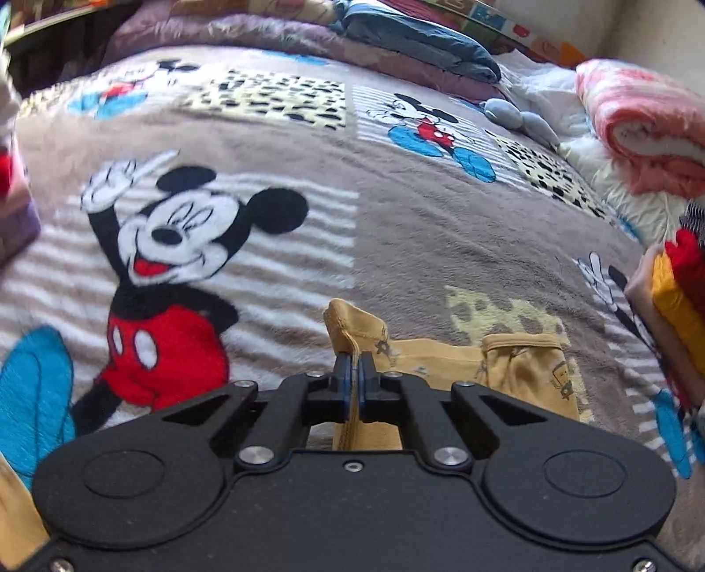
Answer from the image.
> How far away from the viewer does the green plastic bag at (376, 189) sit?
not in this picture
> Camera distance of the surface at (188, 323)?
around 0.190m
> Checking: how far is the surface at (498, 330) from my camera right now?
around 0.259m
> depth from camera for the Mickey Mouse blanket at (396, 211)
around 0.330m
